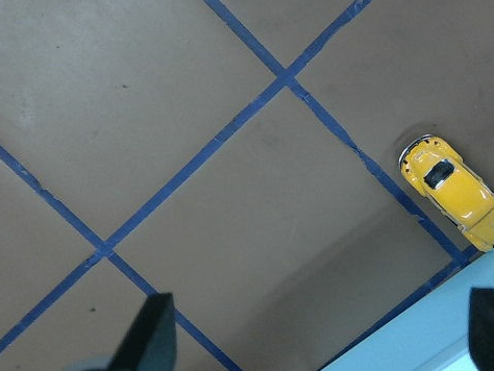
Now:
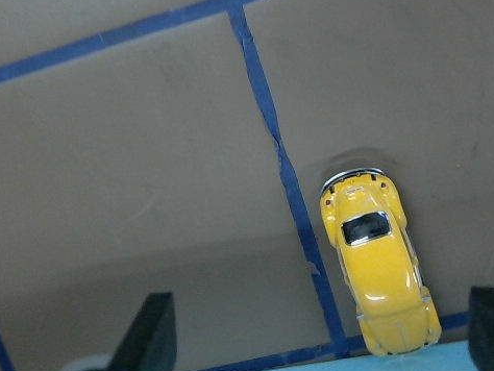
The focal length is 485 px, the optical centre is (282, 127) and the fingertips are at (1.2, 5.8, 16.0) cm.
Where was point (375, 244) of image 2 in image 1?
[450, 181]
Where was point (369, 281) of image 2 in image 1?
[458, 205]
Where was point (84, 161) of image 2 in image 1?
[240, 221]
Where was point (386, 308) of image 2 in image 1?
[477, 217]
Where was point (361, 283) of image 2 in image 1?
[454, 209]
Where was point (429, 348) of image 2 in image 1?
out of view
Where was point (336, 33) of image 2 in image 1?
[359, 65]
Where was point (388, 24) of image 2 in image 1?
[388, 44]
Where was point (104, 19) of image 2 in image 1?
[212, 127]
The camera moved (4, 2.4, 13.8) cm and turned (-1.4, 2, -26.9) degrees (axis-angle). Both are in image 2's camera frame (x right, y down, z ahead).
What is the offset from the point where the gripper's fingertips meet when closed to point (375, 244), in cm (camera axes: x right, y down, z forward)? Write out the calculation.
In image 1: (450, 181)
Lens distortion: small, but the parallax is too slight for a reliable depth
Estimated depth ≈ 27.1 cm
Right of the camera = (x - centre x) · depth / focal length = (375 - 282) · 27.1 / 485 = 5.2 cm
Down from the camera = (y - centre y) · depth / focal length = (244 - 127) · 27.1 / 485 = 6.5 cm
Offset = (right, down, depth) - fingertips = (5.2, 6.5, 27.1) - (1.2, 5.8, 16.0) = (4.0, 0.7, 11.1) cm
Between the fingers? no
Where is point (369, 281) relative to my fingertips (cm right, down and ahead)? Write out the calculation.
In image 1: (458, 205)
Lens distortion: small, but the parallax is too slight for a reliable depth
Estimated depth ≈ 27.1 cm
Right of the camera = (x - centre x) · depth / focal length = (369 - 282) · 27.1 / 485 = 4.9 cm
Down from the camera = (y - centre y) · depth / focal length = (281 - 127) · 27.1 / 485 = 8.6 cm
Offset = (right, down, depth) - fingertips = (4.9, 8.6, 27.1) - (1.2, 5.8, 16.0) = (3.7, 2.8, 11.1) cm
Between the fingers? no
